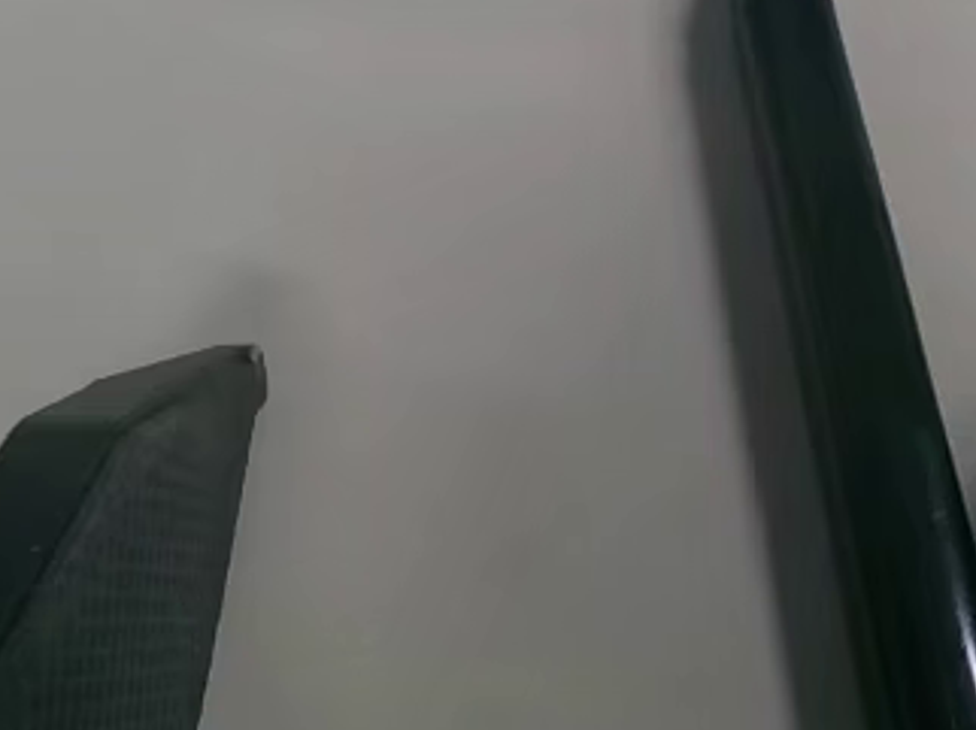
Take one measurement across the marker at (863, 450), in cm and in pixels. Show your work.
Real size ≈ 1.0 cm
Opposite edges: (815, 464), (944, 429)
Apparent size = √((944 − 815)² + (464 − 429)²) = 134 px
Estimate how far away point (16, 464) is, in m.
0.069
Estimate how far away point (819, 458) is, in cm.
9.5
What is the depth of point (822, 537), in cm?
9.6
